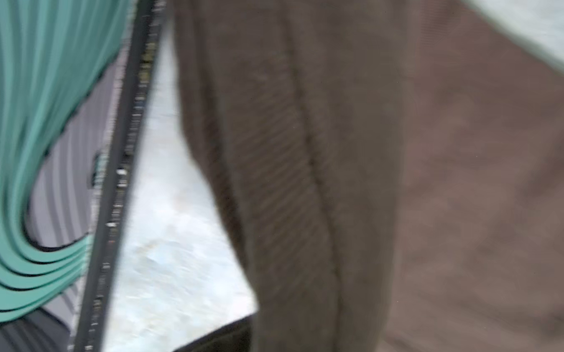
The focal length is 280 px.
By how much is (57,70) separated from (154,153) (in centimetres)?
7.0

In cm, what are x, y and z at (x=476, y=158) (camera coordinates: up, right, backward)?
(0.9, 11.6, -15.6)

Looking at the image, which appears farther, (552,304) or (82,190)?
(82,190)

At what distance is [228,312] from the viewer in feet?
0.714

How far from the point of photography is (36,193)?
20.1cm

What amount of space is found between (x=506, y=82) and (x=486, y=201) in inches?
2.62

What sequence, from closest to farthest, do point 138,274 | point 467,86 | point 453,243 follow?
1. point 467,86
2. point 453,243
3. point 138,274

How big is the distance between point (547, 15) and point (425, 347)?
21.0 centimetres

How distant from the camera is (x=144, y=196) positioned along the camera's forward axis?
19.6cm

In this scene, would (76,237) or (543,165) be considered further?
(76,237)

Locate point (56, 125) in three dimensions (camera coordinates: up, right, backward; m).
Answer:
(0.031, -0.142, -0.192)

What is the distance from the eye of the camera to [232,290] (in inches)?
8.30

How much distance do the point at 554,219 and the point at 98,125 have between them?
320mm

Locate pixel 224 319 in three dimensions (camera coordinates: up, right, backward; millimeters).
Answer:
(-99, -42, -220)

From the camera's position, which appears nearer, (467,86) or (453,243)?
(467,86)

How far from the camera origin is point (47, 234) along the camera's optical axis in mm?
226

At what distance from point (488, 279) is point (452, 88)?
0.123 metres

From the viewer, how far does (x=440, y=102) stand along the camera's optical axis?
0.150 meters

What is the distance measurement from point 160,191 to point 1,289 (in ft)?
0.408

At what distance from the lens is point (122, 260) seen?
0.216 m

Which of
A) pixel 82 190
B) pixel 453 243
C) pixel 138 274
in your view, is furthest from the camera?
pixel 82 190

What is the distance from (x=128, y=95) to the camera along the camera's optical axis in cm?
23.0

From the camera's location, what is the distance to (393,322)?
0.200m
